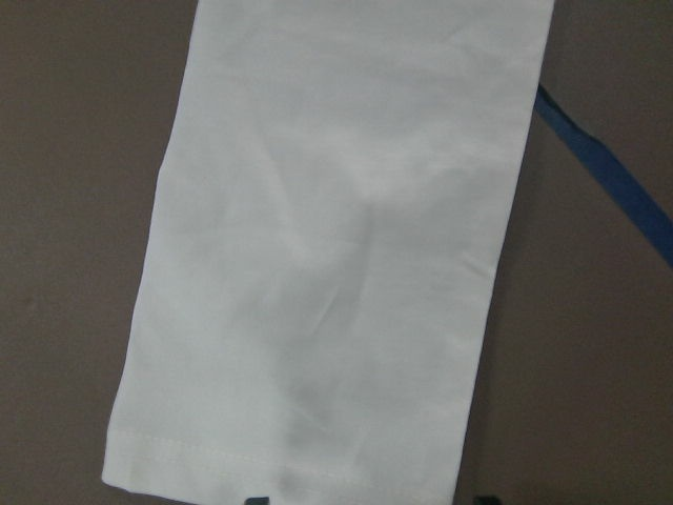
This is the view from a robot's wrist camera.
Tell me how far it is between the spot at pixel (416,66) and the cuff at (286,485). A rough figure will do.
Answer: 15 centimeters
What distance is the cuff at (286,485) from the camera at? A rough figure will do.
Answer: 16 centimeters
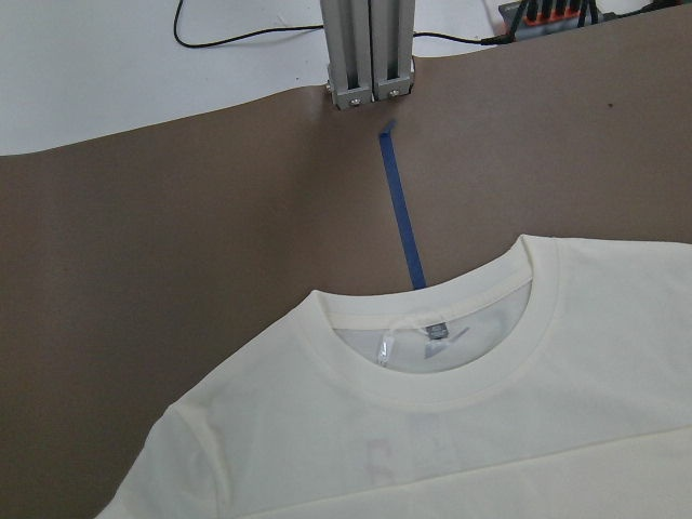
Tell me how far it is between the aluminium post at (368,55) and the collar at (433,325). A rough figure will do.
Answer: 21 centimeters
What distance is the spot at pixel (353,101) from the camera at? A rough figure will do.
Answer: 42 centimeters
